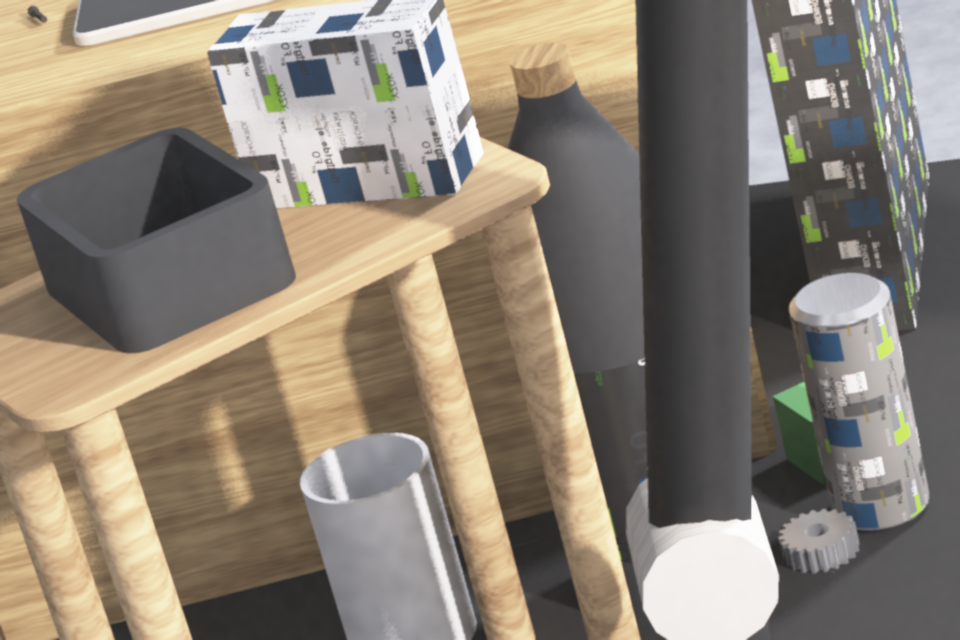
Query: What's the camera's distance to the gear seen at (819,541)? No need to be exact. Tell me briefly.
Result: I'd say 5 feet.
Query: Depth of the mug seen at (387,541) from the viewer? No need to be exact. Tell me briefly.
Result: 5 feet or so.
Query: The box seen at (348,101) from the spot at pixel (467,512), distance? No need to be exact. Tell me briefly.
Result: I get 1 foot.
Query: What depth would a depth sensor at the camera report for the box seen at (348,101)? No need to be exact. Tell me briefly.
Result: I'd estimate 4 feet.
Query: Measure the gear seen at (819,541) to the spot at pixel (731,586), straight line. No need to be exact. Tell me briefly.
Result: Best guess: 1 foot.
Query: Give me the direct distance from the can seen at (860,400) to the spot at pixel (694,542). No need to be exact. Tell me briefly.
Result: Close to 1 foot.
